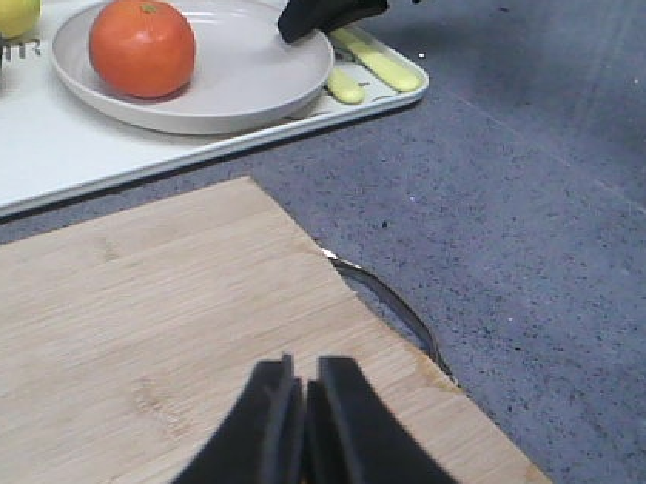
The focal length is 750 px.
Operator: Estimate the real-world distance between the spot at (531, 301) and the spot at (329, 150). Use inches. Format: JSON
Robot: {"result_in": 6.8}
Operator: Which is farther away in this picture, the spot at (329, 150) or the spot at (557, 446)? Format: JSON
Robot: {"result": "spot at (329, 150)"}
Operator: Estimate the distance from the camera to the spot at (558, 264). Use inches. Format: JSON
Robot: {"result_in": 17.0}
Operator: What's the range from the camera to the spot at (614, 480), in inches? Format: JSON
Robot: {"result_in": 12.7}
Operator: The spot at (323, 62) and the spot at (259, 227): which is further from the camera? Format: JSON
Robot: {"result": "spot at (323, 62)"}
